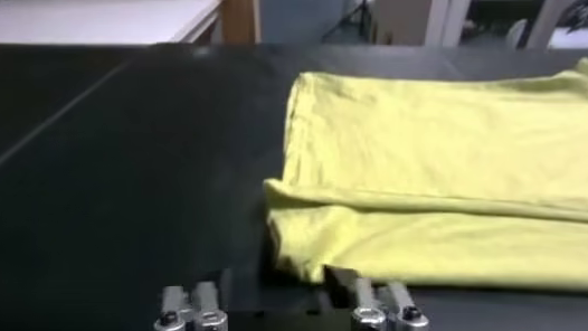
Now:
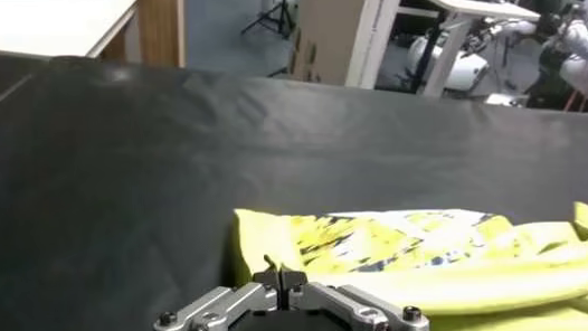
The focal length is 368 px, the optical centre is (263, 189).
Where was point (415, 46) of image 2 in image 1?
[513, 31]
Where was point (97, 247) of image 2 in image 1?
[179, 151]
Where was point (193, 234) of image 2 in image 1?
[251, 144]
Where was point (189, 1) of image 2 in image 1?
[272, 15]
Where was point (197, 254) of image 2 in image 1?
[253, 156]
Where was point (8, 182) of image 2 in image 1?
[120, 117]
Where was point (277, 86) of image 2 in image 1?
[335, 50]
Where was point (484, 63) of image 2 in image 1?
out of view
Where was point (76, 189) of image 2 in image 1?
[166, 120]
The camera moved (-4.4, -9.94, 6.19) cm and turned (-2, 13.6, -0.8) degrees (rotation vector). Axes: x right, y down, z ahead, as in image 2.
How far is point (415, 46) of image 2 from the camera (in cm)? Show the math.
Same point in image 1: (513, 31)
Lens distortion: small
With the camera's turn undone = (513, 31) rotated by (2, -13.6, 0.8) degrees = (406, 38)
Disparity in x = 406 - 415 = -9 px, too small to triangulate
Estimated depth ~ 284.9 cm
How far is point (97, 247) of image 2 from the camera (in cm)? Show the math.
Same point in image 1: (179, 151)
Lens distortion: small
With the camera's turn undone = (179, 151) rotated by (2, -13.6, 0.8) degrees = (80, 132)
Disparity in y = 132 - 247 = -115 px
Pixels from centre = 132 - 189 = -57 px
Depth = (focal length * move down - pixels from centre * move ahead) / disparity = (368 * (-9.94) - (-57) * 6.19) / (-115) = (-3657.92 - (-352.83)) / (-115) = -3305.09 / (-115) = 28.7 cm
